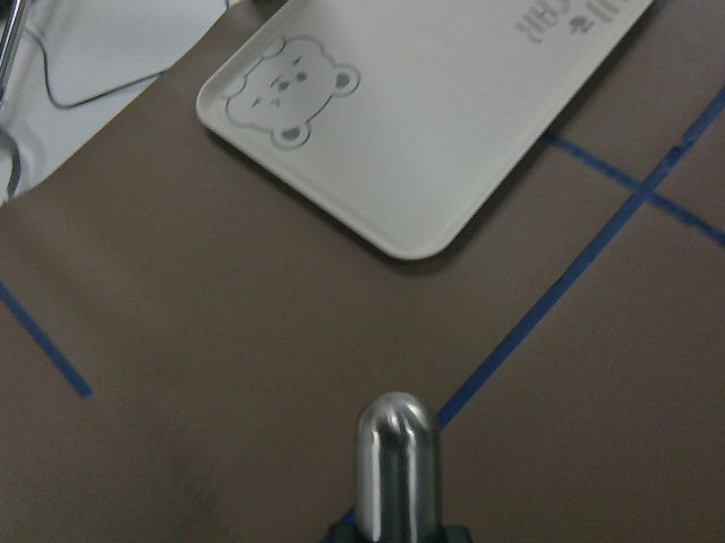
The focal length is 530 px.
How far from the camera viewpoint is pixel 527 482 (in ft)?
1.107

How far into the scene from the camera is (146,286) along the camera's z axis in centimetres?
42.2

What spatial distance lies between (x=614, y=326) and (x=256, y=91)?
13.67 inches

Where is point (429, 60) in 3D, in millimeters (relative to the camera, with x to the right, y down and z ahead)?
(57, -183, 449)

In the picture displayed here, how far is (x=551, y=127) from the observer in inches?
16.32

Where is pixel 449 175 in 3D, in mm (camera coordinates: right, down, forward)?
(67, -77, 411)

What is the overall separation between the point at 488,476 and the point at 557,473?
43mm

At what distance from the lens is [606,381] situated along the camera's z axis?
13.77 inches

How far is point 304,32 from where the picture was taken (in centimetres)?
47.8

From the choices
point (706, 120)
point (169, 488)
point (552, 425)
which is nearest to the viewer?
point (552, 425)

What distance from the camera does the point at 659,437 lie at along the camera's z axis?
33.4cm

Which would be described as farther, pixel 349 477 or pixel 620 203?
pixel 620 203

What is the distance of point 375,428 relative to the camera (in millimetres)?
147

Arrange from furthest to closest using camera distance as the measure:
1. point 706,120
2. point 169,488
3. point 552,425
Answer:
1. point 706,120
2. point 169,488
3. point 552,425

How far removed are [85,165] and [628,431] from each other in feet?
1.582

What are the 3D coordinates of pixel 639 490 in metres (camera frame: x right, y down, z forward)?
(0.172, 0.135, 0.327)

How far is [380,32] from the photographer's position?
466 millimetres

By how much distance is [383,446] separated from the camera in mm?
143

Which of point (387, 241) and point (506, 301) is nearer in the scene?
point (506, 301)

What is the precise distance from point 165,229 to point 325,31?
22.7cm

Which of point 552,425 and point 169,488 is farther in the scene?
point 169,488

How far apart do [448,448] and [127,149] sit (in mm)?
370

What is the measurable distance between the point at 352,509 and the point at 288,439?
2.52 inches
